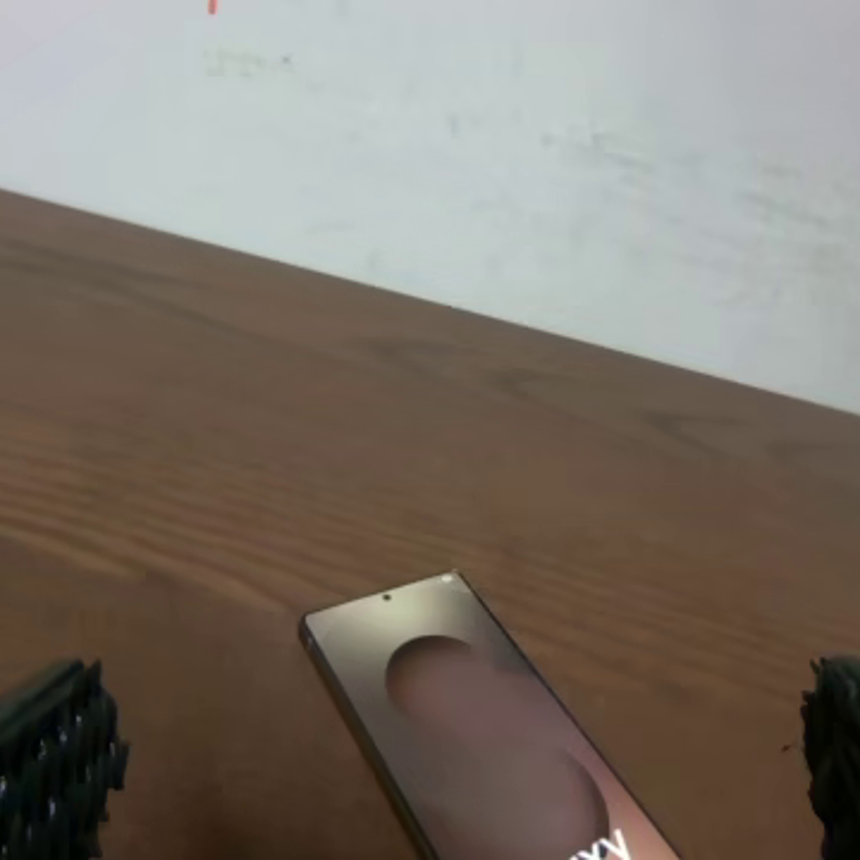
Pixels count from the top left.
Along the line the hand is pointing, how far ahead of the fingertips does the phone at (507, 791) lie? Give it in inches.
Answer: ~4.4 in
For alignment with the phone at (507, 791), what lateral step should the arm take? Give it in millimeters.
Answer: 18 mm to the right
